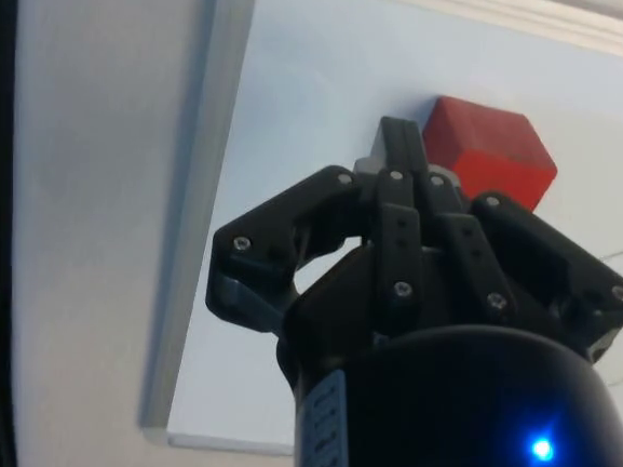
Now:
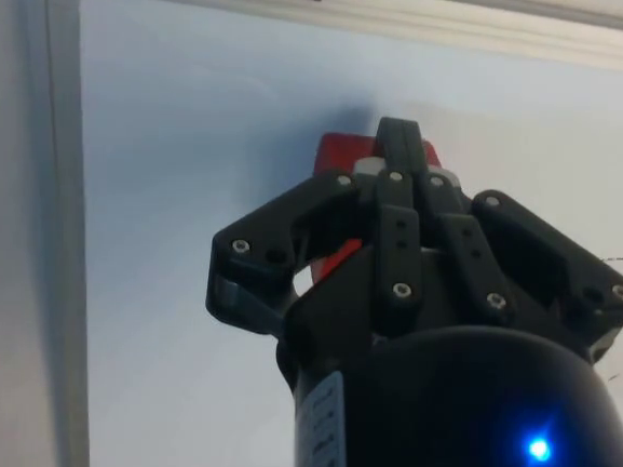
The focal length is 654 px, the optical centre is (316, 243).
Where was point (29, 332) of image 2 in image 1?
[147, 275]
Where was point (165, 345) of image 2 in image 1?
hidden
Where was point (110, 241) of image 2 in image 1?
[235, 194]
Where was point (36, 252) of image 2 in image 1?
[170, 199]
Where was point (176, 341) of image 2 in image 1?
hidden
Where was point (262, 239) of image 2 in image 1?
moved
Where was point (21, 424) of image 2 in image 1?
[117, 367]
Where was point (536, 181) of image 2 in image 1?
[607, 167]
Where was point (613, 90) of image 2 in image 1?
out of view
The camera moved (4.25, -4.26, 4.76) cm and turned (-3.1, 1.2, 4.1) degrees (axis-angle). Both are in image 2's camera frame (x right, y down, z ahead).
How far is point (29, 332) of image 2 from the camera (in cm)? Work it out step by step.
In image 1: (147, 275)
Lens distortion: small
With the camera's turn undone = (147, 275) rotated by (3.1, -1.2, -4.1) degrees = (134, 252)
Disparity in x = 134 - 29 = 105 px
Pixels from centre = 134 - 316 = -182 px
Depth = (focal length × move right - pixels from centre × move ahead) / disparity = (654 × 4.25 - (-182) × 4.76) / 105 = (2779.5 - (-866.32)) / 105 = 3645.82 / 105 = 34.7 cm
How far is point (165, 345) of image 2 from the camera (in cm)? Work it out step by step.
In image 1: hidden, so can't triangulate
Depth by eye ≈ 37.1 cm
